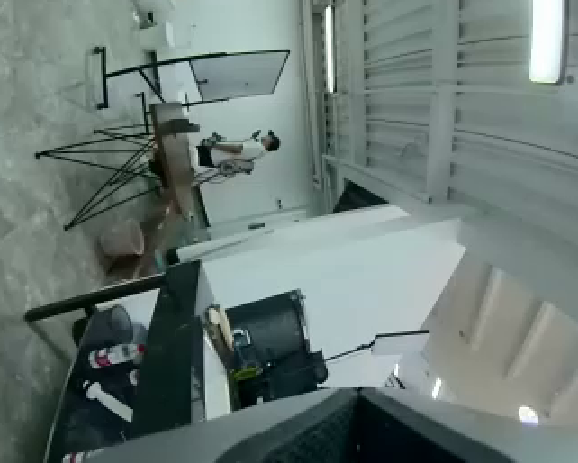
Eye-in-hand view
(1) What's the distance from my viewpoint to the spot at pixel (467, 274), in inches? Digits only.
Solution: 240.9
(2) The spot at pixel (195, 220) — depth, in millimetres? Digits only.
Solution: 4658
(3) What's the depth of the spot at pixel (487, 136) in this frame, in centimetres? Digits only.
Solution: 176.4
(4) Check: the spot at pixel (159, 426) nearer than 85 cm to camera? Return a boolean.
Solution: True
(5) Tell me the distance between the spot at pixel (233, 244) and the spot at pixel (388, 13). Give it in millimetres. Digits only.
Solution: 3203
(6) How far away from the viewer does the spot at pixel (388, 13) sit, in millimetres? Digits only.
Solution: 2659
